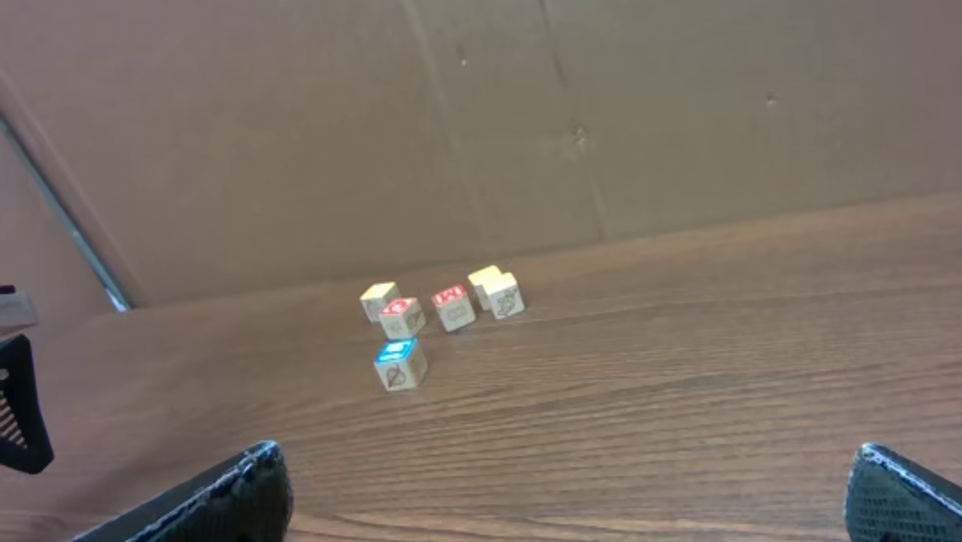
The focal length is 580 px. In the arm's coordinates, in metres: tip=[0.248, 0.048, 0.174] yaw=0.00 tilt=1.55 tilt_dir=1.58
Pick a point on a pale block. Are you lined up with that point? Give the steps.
Pale block: pixel (401, 362)
Going straight down, the gripper lands: below the picture
Error right in the picture ~ -0.185 m
Error up in the picture ~ 0.319 m
Picture right, in the arm's axes = (cos(yaw), sin(yaw)) = (cos(0.00), sin(0.00)) = (1.000, 0.000)
Picture up, in the arm's axes = (-sin(yaw), cos(yaw)) = (0.000, 1.000)
Move = error right * picture right + error up * picture up = -0.185 * (1.000, 0.000) + 0.319 * (0.000, 1.000) = (-0.185, 0.319) m
Goal = tip + move = (0.248, 0.048) + (-0.185, 0.319) = (0.063, 0.367) m
Length of the move = sqrt((-0.185)**2 + 0.319**2) = 0.369 m
Lined up (within 0.02 m)? 0.369 >= 0.02, so no
